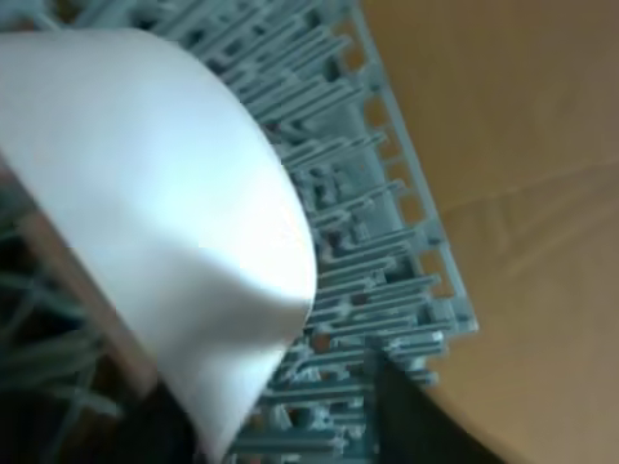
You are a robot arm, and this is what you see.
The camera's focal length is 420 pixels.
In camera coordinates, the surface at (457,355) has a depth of 589 millimeters.
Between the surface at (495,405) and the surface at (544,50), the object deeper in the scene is the surface at (495,405).
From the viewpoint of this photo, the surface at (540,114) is 495 millimeters away.
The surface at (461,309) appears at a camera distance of 500 millimeters.
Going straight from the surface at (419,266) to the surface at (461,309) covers 68 millimeters.
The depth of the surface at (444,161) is 550 millimeters.
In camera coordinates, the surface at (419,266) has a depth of 509 millimeters.
